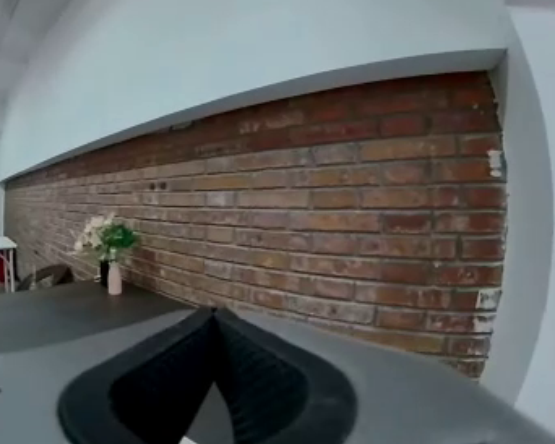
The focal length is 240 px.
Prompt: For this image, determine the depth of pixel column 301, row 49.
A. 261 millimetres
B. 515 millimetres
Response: B

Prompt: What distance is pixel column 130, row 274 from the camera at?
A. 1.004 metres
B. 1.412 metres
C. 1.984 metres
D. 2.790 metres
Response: A

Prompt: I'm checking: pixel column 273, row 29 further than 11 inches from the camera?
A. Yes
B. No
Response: A

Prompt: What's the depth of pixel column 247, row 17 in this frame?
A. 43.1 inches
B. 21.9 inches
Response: B

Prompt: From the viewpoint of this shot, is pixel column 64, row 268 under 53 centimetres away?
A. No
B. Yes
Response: A

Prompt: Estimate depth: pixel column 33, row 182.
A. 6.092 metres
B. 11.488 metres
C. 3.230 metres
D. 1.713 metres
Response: D

